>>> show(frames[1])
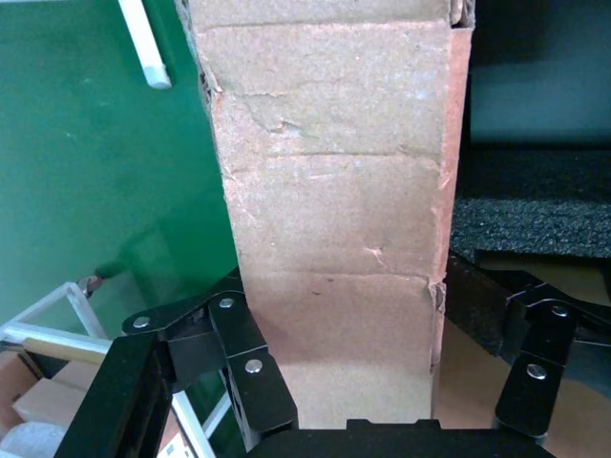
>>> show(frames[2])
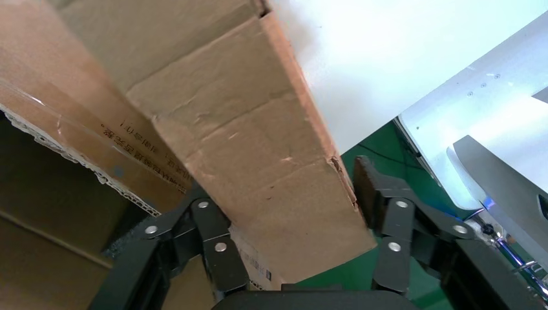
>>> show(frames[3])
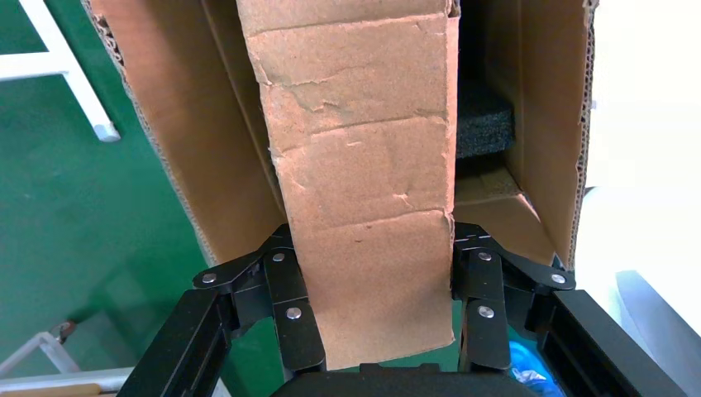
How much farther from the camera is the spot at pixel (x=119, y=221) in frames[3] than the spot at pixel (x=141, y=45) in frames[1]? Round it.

10 in

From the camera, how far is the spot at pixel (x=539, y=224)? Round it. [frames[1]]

Roughly 10 in

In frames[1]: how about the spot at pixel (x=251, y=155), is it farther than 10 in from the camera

No

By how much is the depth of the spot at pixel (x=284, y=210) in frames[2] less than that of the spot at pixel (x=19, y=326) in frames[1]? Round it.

52 in

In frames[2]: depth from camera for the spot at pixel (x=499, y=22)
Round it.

Roughly 13 in

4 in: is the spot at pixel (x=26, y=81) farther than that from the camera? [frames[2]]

Yes

